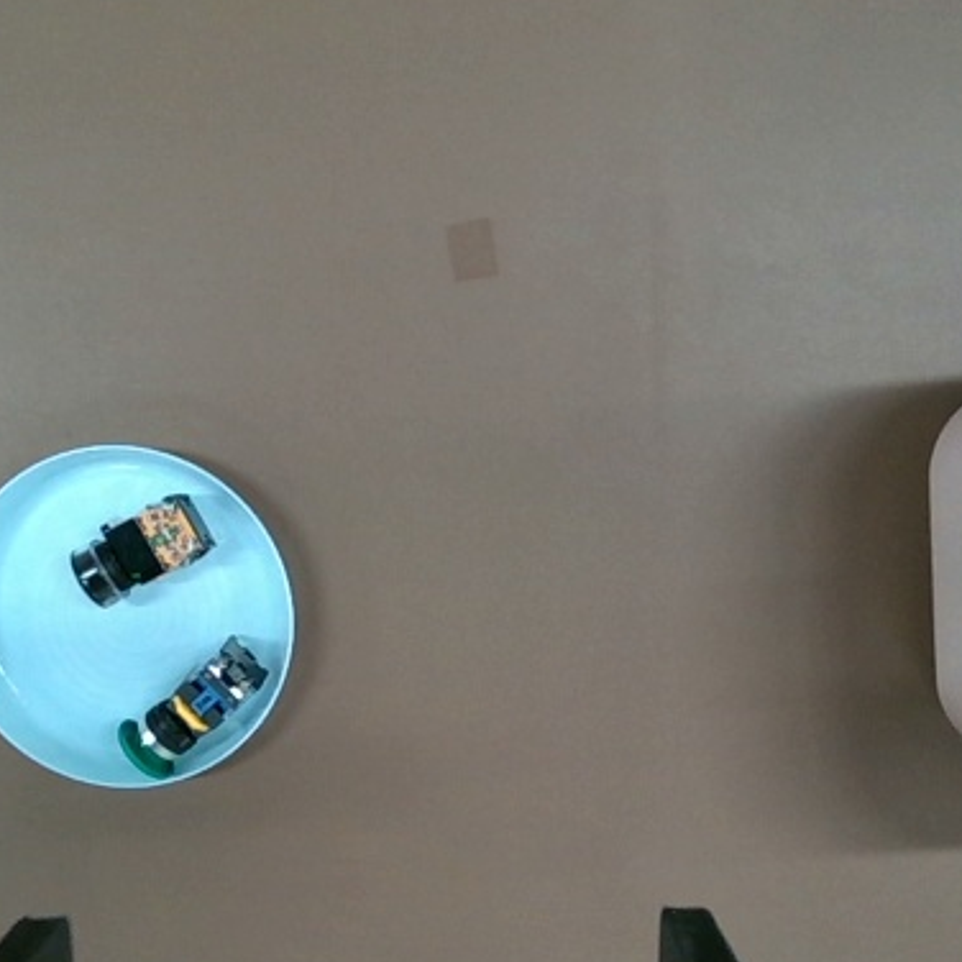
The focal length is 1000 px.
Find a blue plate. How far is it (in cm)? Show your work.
Position in the image: (60, 666)
Opposite edges: (121, 446), (121, 786)
Size in pixels = 786 - 446 = 340 px
True size ~ 18.5 cm
Depth = focal length * true size / size in pixels = 1000 * 18.5 / 340 = 54.4 cm
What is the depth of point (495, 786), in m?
0.554
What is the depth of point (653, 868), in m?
0.557
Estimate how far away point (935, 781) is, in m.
0.546
